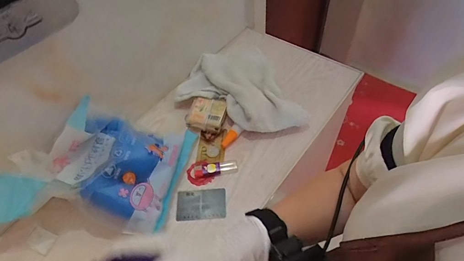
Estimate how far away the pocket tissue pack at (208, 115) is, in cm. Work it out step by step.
Endpoints: (188, 110), (225, 117)
Actual size ≈ 7.8 cm
Size in pixels = √((225 - 188)² + (117 - 110)²) = 38 px
Focal length ≈ 290 px
Depth = focal length × actual size / size in pixels = 290 × 7.8 / 38 = 59.5 cm
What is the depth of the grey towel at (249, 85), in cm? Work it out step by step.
Endpoints: (191, 71), (308, 118)
Actual size ≈ 27.4 cm
Size in pixels = √((308 - 191)² + (118 - 71)²) = 126 px
Depth = focal length × actual size / size in pixels = 290 × 27.4 / 126 = 63.1 cm
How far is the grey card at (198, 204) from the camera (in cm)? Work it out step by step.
Endpoints: (176, 206), (226, 203)
Actual size ≈ 8.7 cm
Size in pixels = √((226 - 176)² + (206 - 203)²) = 50 px
Depth = focal length × actual size / size in pixels = 290 × 8.7 / 50 = 50.5 cm
